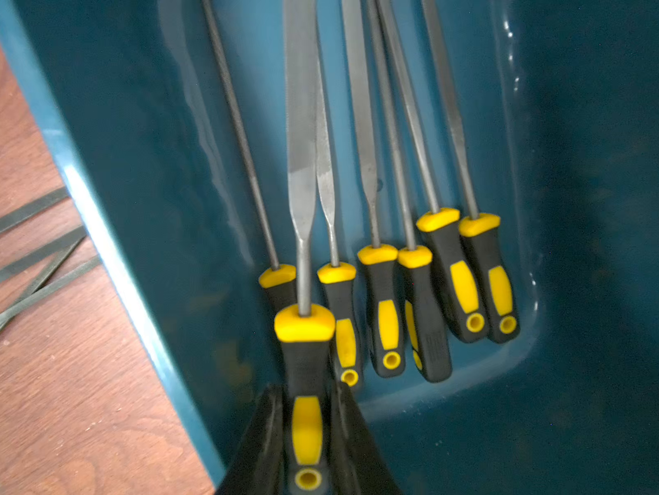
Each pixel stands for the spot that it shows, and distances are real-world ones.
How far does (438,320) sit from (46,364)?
189 mm

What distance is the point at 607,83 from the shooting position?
0.10 meters

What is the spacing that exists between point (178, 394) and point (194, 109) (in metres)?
0.10

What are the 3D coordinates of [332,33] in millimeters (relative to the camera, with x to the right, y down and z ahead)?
(1, -78, 108)

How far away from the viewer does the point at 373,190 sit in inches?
4.88

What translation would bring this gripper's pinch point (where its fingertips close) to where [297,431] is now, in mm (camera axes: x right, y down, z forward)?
(-4, -2, -18)

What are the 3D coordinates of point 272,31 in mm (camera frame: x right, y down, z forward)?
(-22, -78, 106)

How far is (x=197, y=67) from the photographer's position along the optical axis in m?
0.10

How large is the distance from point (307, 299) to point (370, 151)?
0.07 metres

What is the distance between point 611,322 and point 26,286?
0.25 m

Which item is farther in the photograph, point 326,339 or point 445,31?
point 445,31

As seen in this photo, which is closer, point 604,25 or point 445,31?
point 604,25

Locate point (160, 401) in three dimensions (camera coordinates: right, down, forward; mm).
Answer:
(-89, 75, 140)

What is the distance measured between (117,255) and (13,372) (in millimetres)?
139

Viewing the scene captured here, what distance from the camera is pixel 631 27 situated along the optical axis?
88 millimetres

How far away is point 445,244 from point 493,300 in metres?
0.03

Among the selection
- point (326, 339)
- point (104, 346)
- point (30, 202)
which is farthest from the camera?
point (104, 346)

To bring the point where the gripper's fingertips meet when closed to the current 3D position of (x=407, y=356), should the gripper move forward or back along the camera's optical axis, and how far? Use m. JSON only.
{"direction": "forward", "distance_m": 0.050}

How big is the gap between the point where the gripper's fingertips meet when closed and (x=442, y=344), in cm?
6.7

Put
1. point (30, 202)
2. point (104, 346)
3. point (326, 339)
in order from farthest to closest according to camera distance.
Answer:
point (104, 346)
point (30, 202)
point (326, 339)

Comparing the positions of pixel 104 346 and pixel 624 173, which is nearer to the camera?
pixel 624 173

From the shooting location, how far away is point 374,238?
0.418 ft

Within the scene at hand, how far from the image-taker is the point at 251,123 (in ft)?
0.37

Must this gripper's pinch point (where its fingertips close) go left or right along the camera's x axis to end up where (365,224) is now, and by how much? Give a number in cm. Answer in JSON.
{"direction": "right", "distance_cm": 2.2}

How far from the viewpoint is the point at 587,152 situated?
10.9cm

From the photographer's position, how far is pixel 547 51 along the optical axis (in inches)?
4.37

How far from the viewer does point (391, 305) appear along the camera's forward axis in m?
0.13
